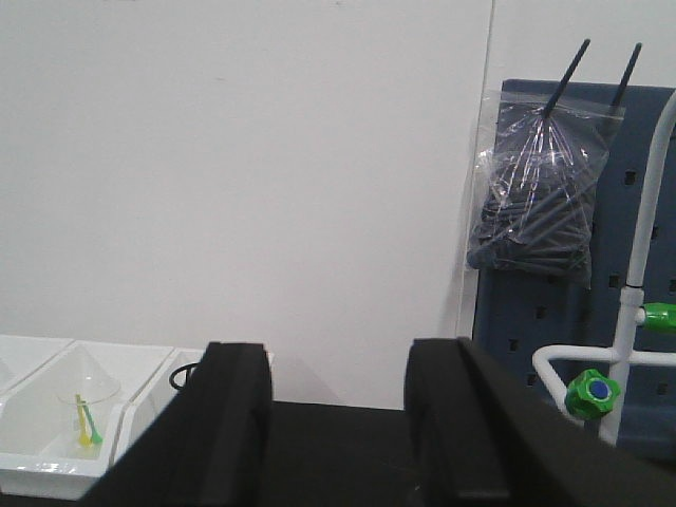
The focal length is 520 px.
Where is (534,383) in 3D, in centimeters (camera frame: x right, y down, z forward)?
(30.5, 22.0, 82.7)

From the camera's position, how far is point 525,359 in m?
0.82

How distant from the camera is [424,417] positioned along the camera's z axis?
96 millimetres

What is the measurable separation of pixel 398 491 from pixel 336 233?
14.68 inches

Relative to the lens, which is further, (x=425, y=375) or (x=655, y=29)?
(x=655, y=29)

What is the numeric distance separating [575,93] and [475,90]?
0.13 metres

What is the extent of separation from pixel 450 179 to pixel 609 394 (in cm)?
39.6

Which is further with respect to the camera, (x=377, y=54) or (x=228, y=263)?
(x=228, y=263)

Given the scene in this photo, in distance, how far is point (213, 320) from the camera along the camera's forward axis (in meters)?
0.87

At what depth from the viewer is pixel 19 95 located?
0.81 m

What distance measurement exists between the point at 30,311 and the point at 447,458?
96.1 cm

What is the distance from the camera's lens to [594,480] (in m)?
0.07

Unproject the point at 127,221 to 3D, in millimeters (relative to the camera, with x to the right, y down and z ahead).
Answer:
(-336, -34, 840)

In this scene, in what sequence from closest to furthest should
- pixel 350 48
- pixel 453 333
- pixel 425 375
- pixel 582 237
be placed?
pixel 425 375 → pixel 582 237 → pixel 350 48 → pixel 453 333

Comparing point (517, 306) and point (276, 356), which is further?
point (276, 356)

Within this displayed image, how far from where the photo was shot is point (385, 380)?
87.6cm

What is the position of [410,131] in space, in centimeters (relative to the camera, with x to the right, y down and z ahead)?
(10.8, -16.8, 79.3)

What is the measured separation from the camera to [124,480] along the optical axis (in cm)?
7.0

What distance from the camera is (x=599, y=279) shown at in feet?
2.59

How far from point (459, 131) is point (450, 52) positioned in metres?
0.11

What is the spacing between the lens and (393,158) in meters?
0.80

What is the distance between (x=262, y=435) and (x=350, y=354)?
0.78 m

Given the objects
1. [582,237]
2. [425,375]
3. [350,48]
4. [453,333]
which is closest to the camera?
[425,375]
